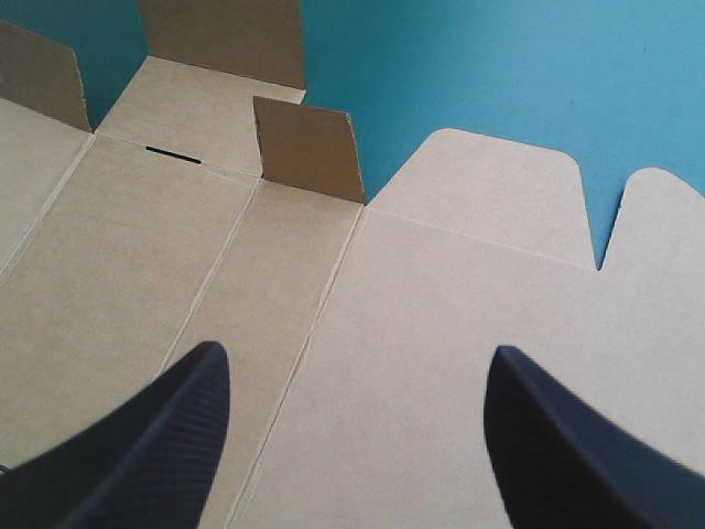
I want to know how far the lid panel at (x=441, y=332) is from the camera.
39 cm
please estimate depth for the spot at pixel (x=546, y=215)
42 cm
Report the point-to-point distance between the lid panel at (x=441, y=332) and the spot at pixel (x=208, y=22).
35 cm
